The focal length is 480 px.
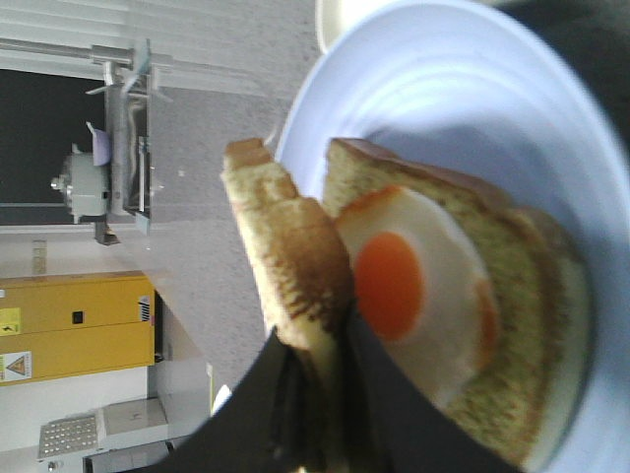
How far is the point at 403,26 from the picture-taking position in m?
0.18

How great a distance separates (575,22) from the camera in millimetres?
148

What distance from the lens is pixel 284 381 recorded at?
86 mm

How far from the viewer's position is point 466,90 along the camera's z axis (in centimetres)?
17.5

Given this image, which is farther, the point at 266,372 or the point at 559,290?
the point at 559,290

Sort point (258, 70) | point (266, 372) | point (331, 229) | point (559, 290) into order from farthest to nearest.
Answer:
point (258, 70)
point (559, 290)
point (331, 229)
point (266, 372)

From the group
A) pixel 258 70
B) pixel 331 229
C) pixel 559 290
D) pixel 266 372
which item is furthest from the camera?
pixel 258 70

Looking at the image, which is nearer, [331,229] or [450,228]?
[331,229]

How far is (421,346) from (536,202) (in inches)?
2.38

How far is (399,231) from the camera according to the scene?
6.51 inches

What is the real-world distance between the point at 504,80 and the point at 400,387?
0.376 feet

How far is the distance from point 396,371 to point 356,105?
0.17 metres

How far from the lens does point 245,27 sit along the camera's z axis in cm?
41.7

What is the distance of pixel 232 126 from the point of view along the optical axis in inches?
17.69

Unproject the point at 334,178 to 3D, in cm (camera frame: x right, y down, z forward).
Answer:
(1.0, -2.2, 22.5)

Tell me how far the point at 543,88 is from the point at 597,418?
0.09 meters

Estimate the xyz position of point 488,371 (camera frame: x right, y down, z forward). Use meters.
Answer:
(0.051, 0.042, 0.141)

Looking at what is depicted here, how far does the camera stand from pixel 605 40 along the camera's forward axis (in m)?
0.14

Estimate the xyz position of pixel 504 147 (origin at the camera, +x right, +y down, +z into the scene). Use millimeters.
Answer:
(67, -27, 170)

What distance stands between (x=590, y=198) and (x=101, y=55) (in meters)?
1.22

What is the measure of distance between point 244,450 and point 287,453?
0.01 metres

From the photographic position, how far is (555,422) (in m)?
0.14

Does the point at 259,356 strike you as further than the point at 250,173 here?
No
